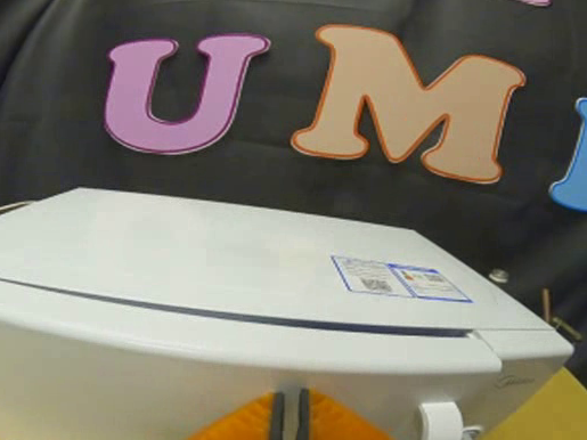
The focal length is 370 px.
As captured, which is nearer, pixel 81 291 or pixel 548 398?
pixel 81 291

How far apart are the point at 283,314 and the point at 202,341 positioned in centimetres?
3.9

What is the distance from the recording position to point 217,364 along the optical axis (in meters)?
0.12

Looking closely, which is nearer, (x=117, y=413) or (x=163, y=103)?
(x=117, y=413)

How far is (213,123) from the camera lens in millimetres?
556

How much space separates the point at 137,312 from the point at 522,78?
2.094ft

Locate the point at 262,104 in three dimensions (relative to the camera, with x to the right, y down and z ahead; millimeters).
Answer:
(-48, -207, 544)

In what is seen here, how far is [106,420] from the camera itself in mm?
132

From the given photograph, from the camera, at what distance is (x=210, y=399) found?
0.416 ft

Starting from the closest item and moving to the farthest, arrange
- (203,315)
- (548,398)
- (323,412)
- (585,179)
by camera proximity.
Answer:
(323,412) < (203,315) < (548,398) < (585,179)

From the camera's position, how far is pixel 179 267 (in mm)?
176

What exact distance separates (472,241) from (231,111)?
45.9 cm

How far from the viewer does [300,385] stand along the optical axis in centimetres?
12.7

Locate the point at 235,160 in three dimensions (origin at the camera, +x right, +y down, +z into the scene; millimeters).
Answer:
(-92, -109, 569)

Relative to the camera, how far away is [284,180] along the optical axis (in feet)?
1.87

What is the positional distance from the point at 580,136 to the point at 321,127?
44.8cm

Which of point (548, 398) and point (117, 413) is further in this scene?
point (548, 398)

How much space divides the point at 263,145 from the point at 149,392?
48.4 cm

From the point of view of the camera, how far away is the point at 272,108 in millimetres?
544

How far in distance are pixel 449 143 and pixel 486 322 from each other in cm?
43.3

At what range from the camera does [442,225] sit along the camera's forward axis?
567mm

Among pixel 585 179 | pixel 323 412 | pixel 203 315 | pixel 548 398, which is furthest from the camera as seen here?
pixel 585 179

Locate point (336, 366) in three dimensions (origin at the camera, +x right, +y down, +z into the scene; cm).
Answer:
(1.6, 6.2, 12.5)
